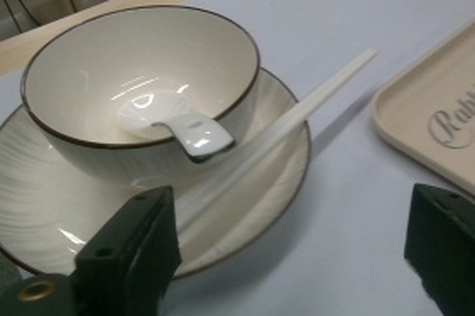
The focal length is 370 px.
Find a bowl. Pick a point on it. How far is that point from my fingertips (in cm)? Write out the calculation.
Where the fingertips would meet: at (288, 210), depth ≈ 11.4 cm
Bowl: at (147, 65), depth ≈ 22.3 cm
Ahead = object depth - fingertip depth = 22.3 - 11.4 = 10.9 cm
Right of the fingertips ≈ -7.6 cm
Down from the fingertips ≈ -8.1 cm
Distance = sqrt(ahead^2 + right^2 + down^2) = sqrt(10.9^2 + (-7.6)^2 + (-8.1)^2) = 15.6 cm
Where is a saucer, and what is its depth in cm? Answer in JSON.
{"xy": [46, 207], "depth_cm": 20.6}
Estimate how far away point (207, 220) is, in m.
0.204
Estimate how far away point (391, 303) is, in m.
0.181
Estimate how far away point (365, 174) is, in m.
0.230
